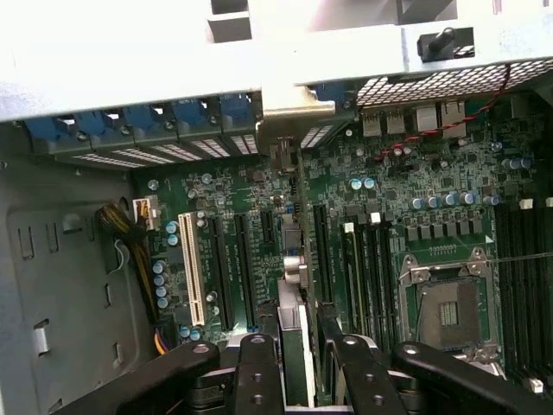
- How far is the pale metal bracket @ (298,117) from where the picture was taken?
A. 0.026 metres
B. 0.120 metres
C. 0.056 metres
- B.
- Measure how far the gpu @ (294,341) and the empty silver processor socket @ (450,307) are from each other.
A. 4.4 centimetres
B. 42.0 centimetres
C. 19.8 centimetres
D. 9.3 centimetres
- C.
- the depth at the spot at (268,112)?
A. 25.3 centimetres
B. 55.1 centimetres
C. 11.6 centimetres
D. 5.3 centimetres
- C.
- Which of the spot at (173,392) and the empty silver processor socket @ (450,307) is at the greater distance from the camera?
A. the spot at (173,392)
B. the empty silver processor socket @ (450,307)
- B.
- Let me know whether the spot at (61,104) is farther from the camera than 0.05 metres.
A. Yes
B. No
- A.
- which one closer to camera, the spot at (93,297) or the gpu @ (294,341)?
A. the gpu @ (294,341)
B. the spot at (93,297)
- A.
